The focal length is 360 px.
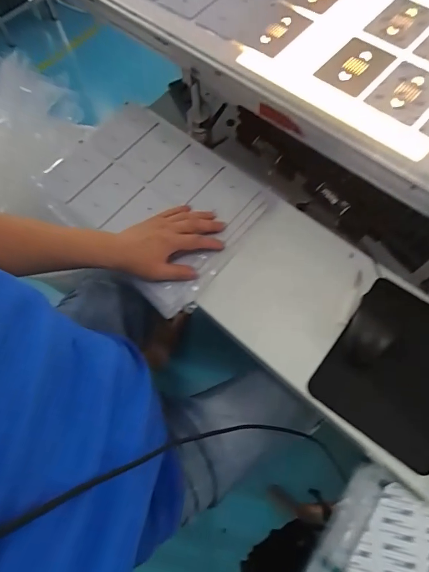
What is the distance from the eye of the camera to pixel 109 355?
1.433 ft

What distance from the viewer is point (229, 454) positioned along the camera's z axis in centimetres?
53.3

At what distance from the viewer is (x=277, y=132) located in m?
0.623

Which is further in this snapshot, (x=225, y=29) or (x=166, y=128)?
(x=166, y=128)

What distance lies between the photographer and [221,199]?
620 millimetres

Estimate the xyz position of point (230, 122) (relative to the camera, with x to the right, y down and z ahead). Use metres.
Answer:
(0.031, -0.318, 0.706)

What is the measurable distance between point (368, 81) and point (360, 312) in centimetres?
32.7

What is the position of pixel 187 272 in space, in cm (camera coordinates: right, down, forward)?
(-4.1, -2.1, 55.4)

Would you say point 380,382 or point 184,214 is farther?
point 184,214

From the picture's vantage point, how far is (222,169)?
0.650 m

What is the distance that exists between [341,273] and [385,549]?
0.362 metres

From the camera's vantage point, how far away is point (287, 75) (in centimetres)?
51.9

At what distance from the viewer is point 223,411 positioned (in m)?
0.577

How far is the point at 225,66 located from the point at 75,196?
0.324 metres

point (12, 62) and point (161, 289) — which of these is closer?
point (161, 289)

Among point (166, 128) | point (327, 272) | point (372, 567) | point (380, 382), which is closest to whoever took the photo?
point (372, 567)

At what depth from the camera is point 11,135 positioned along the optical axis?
718 millimetres

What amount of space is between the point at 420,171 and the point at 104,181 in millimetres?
498

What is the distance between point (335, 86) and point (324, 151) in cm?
9.5

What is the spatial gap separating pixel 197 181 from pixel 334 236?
0.252 m

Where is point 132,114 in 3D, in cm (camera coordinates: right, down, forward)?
(-16.0, -33.5, 70.9)

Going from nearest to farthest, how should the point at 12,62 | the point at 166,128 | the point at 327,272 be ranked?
the point at 327,272, the point at 166,128, the point at 12,62

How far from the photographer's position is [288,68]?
20.52 inches
